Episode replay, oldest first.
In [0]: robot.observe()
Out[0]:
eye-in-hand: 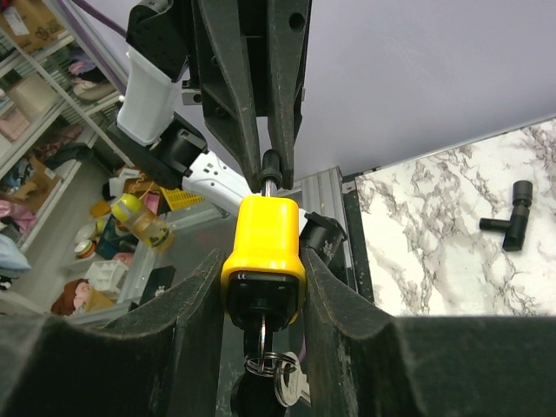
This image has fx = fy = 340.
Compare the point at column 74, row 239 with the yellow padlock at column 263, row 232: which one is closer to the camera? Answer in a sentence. Pretty sure it's the yellow padlock at column 263, row 232.
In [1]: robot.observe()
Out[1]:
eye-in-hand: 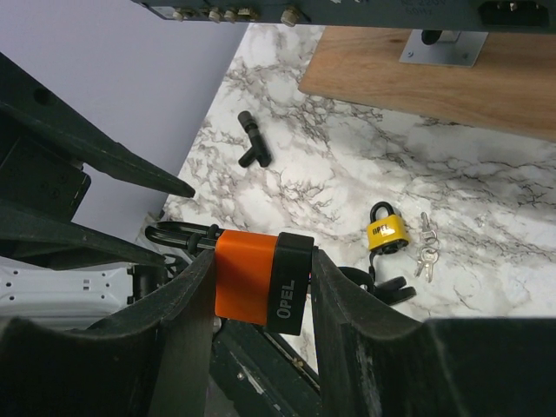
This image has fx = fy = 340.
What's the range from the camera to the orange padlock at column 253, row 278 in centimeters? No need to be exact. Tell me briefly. 15 centimeters.
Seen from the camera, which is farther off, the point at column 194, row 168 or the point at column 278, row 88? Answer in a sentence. The point at column 194, row 168 is the farther one.
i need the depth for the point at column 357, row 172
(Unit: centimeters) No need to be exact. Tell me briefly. 50 centimeters, roughly.
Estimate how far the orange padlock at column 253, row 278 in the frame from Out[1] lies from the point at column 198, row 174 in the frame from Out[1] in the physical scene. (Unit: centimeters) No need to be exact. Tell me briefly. 64 centimeters
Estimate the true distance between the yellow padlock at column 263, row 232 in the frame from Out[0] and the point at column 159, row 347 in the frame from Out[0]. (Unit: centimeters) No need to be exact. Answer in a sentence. I'd say 6 centimeters.
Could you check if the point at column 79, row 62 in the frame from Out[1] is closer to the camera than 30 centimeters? No
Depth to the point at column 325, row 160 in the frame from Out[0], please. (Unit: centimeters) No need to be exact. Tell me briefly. Somewhere near 80 centimeters.
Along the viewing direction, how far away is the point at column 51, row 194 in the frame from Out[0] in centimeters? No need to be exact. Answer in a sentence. It's 204 centimeters away.
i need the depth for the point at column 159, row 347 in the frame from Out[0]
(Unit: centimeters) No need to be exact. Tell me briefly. Looks like 6 centimeters.
